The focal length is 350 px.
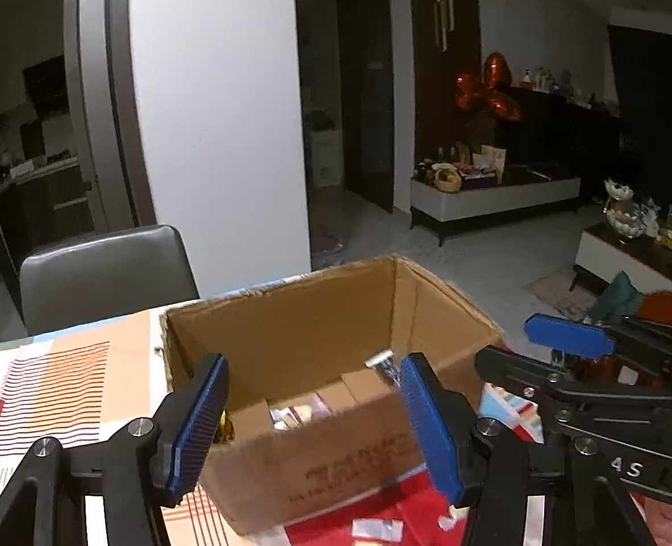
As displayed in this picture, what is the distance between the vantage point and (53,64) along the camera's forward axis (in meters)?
1.988

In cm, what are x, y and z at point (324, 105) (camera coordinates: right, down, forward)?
(-10.1, -175.2, 338.3)

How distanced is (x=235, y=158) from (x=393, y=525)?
1.221m

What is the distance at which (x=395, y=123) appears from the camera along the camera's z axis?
99.32 inches

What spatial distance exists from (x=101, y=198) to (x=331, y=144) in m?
2.554

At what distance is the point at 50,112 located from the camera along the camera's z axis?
7.430ft

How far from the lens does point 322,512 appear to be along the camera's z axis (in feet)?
0.842

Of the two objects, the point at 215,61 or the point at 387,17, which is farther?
the point at 387,17

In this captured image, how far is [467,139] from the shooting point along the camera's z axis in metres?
2.454

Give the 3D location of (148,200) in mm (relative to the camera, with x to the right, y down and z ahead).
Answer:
(-678, -264, 1129)

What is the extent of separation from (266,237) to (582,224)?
9.770 feet

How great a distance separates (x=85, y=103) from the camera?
1019 mm

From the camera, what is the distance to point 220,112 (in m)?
1.096

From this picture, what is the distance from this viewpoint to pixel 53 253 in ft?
1.665

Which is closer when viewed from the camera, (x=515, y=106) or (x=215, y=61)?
(x=215, y=61)

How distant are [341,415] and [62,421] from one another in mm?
378

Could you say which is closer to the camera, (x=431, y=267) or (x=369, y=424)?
(x=369, y=424)

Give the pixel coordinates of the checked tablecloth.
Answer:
(4,394)

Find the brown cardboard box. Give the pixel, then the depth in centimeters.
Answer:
(319, 338), 34.9 centimeters
